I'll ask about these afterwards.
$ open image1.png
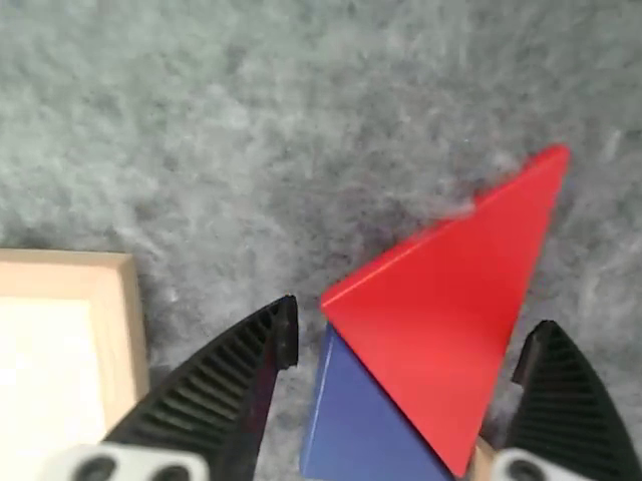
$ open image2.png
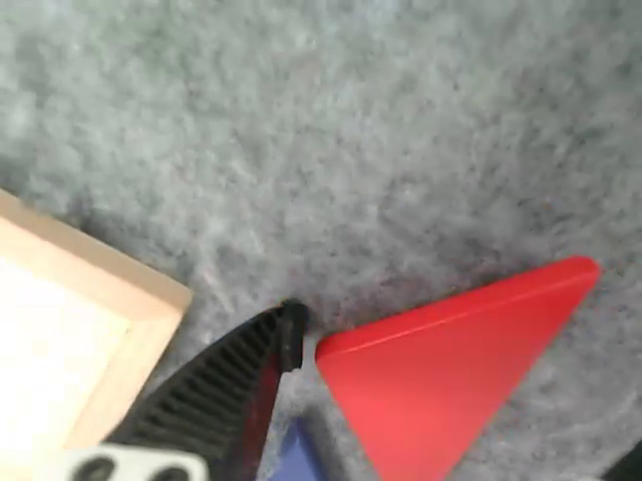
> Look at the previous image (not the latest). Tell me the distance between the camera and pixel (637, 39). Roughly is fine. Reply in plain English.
Roughly 107 mm.
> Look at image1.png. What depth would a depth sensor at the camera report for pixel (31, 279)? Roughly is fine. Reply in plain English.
It's about 125 mm away.
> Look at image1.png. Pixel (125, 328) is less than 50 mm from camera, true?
no
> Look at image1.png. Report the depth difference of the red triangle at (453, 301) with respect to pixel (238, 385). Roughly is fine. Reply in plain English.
by 27 mm
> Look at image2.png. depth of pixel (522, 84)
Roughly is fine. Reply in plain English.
It's about 100 mm away.
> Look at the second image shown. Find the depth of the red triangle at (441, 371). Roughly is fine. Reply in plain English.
That's 123 mm.
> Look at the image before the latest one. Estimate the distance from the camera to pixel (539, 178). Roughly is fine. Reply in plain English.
Around 114 mm.
